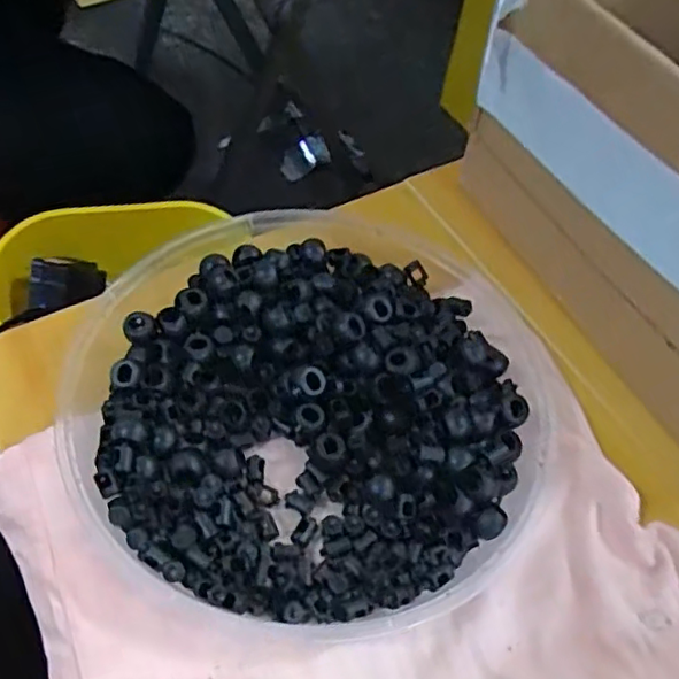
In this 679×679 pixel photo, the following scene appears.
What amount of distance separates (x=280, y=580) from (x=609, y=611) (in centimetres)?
15.6

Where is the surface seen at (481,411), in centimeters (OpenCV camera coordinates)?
(6.9, 3.7, 33.6)

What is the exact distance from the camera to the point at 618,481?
1.132 feet

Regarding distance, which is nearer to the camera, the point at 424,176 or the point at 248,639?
the point at 248,639

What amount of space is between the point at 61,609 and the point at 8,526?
0.055 m

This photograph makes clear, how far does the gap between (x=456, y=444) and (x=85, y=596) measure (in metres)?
0.185

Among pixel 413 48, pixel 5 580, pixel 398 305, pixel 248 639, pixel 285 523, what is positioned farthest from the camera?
pixel 413 48

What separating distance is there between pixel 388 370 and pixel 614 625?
0.522 feet

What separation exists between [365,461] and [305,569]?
0.061 meters

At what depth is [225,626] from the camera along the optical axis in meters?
0.293

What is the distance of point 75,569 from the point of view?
0.982 feet

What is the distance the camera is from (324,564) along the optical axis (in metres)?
0.310

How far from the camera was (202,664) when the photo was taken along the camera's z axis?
0.932ft

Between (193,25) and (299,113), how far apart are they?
0.342m

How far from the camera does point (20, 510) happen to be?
318 millimetres

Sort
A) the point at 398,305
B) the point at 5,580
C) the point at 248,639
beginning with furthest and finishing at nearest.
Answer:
the point at 5,580
the point at 398,305
the point at 248,639

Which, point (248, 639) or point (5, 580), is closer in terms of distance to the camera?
point (248, 639)

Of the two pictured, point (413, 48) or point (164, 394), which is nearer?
point (164, 394)

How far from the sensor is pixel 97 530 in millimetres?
299

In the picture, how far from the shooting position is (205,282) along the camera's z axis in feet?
1.221

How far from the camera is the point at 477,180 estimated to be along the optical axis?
1.550 feet

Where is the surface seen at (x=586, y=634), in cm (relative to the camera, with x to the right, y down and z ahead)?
(11.4, 13.7, 30.7)

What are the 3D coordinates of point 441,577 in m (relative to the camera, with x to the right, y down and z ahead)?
(0.045, 0.106, 0.296)
